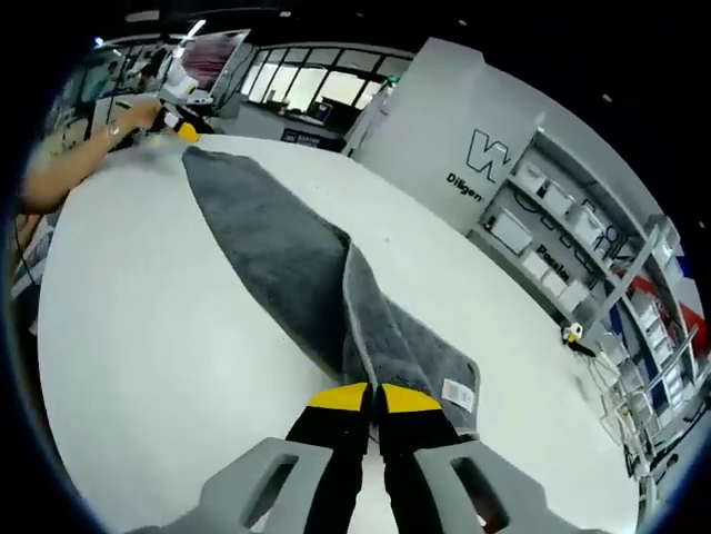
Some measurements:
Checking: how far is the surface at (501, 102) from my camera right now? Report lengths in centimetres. 178.1 centimeters
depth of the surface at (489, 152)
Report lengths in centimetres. 208.8 centimeters
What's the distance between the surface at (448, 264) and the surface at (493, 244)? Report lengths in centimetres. 160.4 centimeters
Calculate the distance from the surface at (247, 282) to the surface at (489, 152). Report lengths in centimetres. 273.8 centimeters
